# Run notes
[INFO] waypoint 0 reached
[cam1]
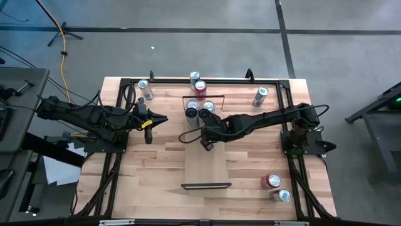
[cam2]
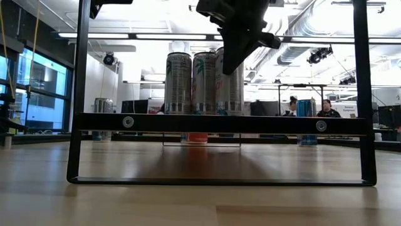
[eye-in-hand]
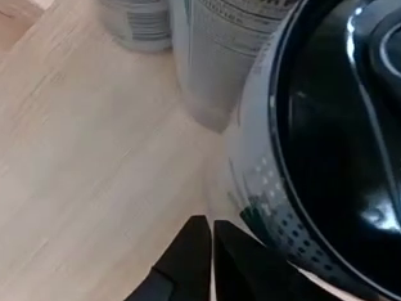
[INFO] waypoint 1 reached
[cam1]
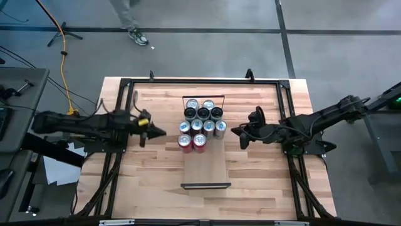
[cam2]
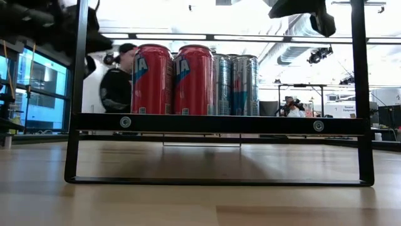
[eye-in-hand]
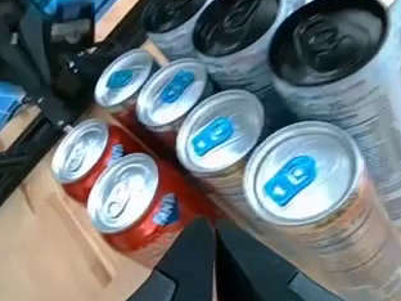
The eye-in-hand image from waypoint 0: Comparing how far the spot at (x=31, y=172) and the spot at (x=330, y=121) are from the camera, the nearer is the spot at (x=330, y=121).
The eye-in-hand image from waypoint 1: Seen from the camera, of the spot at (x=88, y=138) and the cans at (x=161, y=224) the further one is the spot at (x=88, y=138).
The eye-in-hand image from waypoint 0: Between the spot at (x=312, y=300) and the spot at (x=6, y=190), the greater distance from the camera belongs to the spot at (x=6, y=190).
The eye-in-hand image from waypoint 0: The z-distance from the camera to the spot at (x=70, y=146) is 211 mm.
